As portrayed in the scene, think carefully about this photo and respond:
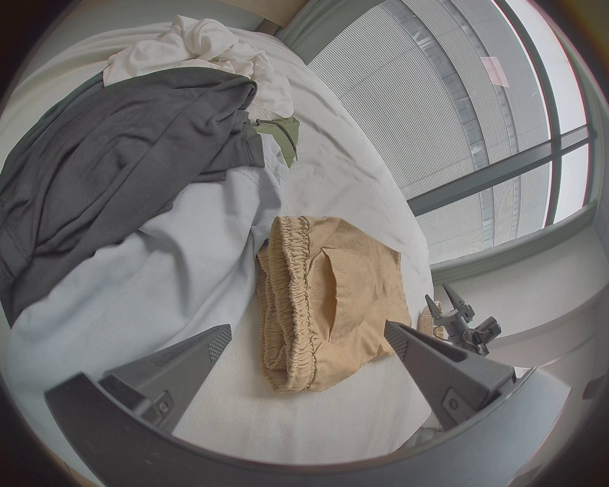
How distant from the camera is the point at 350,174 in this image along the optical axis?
1.367 ft

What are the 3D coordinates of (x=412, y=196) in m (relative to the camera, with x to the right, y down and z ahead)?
(0.945, -0.417, 1.242)

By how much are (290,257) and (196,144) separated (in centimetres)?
12.5

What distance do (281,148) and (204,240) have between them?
0.584 ft

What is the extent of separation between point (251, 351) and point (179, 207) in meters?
0.143

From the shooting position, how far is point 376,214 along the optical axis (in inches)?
18.23

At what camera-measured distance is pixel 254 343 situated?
14.4 cm

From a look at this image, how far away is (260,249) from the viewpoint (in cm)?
15.8

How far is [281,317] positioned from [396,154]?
1.327m

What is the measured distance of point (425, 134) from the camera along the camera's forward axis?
0.830 metres

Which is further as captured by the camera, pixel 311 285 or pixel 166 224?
pixel 311 285

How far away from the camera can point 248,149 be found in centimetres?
14.5

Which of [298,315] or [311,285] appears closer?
[298,315]

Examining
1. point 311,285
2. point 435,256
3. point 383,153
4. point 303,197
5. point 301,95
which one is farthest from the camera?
point 435,256

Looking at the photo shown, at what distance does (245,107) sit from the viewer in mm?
155

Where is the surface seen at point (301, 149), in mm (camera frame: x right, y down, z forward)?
(-4, -186, 295)

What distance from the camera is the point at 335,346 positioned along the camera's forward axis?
16.9 centimetres

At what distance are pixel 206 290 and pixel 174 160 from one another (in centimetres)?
10.1

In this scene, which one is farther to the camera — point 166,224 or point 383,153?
point 383,153

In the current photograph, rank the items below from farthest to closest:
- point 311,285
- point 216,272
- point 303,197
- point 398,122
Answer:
point 398,122 > point 303,197 > point 311,285 > point 216,272

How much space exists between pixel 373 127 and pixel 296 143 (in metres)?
1.000

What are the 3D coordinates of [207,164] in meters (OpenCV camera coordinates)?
(-0.081, -0.067, 0.118)

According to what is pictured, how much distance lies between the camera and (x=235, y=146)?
0.136 metres
